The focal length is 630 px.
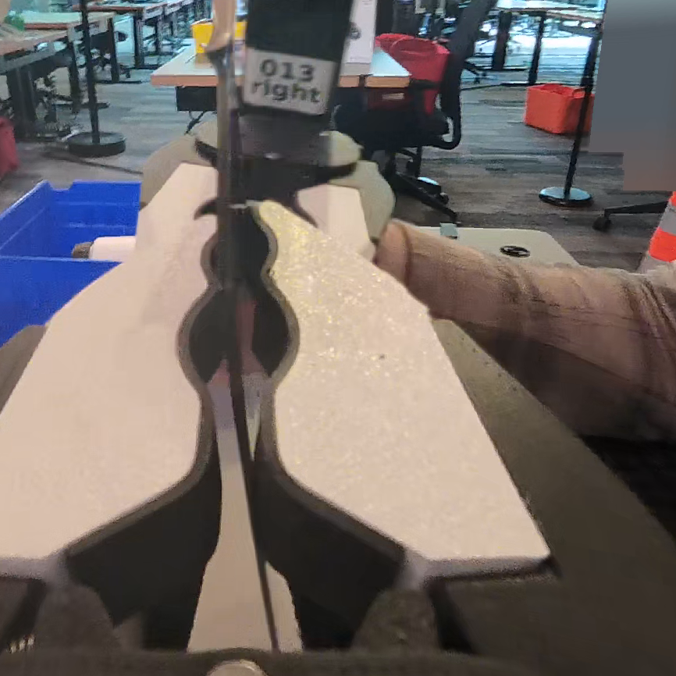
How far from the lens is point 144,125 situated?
4376 millimetres

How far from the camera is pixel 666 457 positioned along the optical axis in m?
0.465

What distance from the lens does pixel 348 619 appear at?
0.077m

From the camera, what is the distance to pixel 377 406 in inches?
3.29
